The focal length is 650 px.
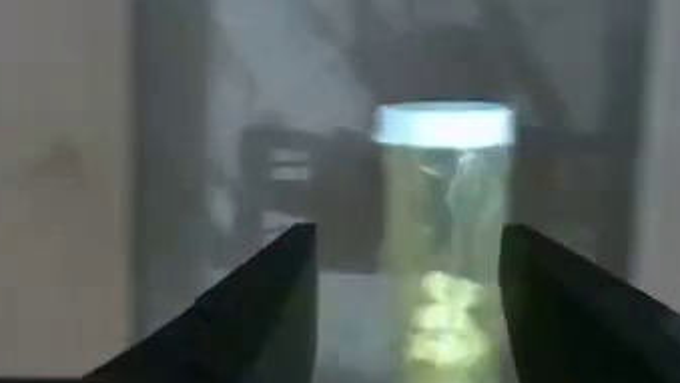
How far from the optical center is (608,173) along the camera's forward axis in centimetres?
15.5

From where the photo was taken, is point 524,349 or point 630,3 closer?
point 524,349

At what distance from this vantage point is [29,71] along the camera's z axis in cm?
16.6

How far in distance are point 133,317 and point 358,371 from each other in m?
0.060

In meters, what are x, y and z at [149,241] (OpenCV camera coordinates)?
(-0.049, 0.013, 0.169)

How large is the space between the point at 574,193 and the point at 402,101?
0.155 ft

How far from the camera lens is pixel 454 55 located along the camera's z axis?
0.507 feet

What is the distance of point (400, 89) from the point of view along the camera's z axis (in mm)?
157

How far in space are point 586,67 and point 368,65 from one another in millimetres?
52

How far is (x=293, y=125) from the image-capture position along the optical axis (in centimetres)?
16.1

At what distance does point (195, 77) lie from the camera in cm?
16.2

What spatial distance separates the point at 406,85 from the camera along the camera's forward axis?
15.7cm

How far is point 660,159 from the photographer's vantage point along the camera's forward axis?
15.3 centimetres

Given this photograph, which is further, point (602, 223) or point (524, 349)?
point (602, 223)

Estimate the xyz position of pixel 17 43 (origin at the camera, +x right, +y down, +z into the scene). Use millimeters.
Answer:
(-84, -38, 165)

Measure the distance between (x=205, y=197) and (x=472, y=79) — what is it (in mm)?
73
